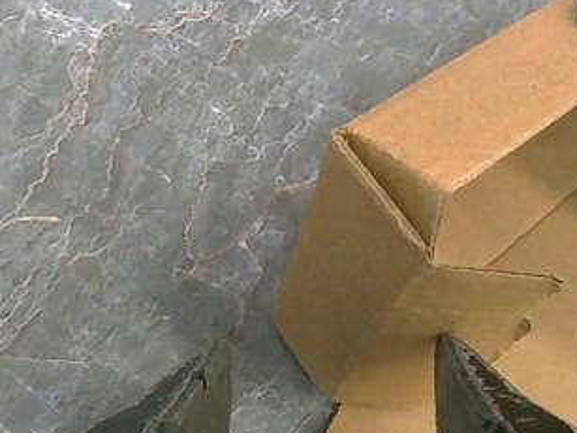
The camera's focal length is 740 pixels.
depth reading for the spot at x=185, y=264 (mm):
198
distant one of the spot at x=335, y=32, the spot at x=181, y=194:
spot at x=335, y=32
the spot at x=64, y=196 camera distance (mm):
199
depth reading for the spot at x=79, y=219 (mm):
197
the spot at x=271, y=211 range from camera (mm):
211
